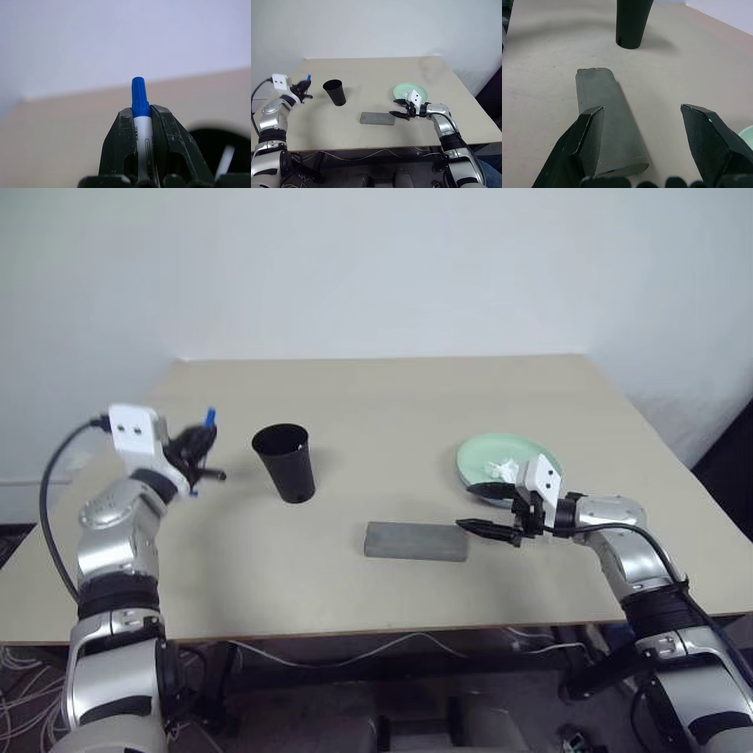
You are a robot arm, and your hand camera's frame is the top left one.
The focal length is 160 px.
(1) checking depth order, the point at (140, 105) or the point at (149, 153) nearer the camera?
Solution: point at (149, 153)
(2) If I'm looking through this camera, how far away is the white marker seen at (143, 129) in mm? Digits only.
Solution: 83
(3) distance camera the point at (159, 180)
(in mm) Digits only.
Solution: 71
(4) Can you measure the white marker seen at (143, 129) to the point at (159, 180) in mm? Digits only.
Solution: 25
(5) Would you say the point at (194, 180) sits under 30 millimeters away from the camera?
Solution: No
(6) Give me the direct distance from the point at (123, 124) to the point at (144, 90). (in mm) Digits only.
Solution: 46
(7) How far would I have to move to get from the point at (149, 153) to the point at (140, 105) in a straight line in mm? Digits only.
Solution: 31
